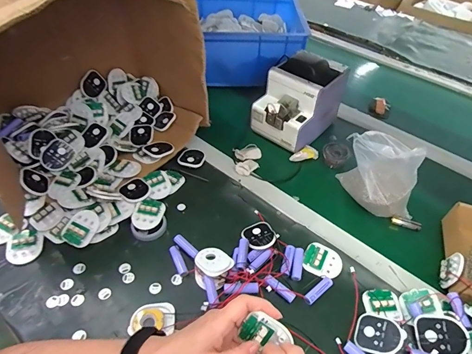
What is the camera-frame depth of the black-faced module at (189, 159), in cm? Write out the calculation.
Opposite edges: (177, 158), (205, 158)
Real size across the line of sight ~ 5.7 cm
Size in pixels = 205 - 177 = 28 px
Focal length ~ 320 px
Depth = focal length * real size / size in pixels = 320 * 5.7 / 28 = 65.1 cm
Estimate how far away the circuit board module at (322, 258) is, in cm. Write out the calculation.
Opposite edges: (304, 252), (341, 270)
Real size across the line of sight ~ 6.6 cm
Size in pixels = sqrt((341 - 304)**2 + (270 - 252)**2) = 41 px
Depth = focal length * real size / size in pixels = 320 * 6.6 / 41 = 51.5 cm
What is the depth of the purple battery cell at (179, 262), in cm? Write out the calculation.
Opposite edges: (172, 245), (184, 274)
Real size across the line of sight ~ 4.9 cm
Size in pixels = sqrt((184 - 172)**2 + (274 - 245)**2) = 31 px
Depth = focal length * real size / size in pixels = 320 * 4.9 / 31 = 50.6 cm
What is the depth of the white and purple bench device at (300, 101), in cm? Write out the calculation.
Opposite edges: (323, 57), (279, 145)
Real size across the line of sight ~ 21.5 cm
Size in pixels = sqrt((323 - 279)**2 + (145 - 57)**2) = 98 px
Depth = focal length * real size / size in pixels = 320 * 21.5 / 98 = 70.2 cm
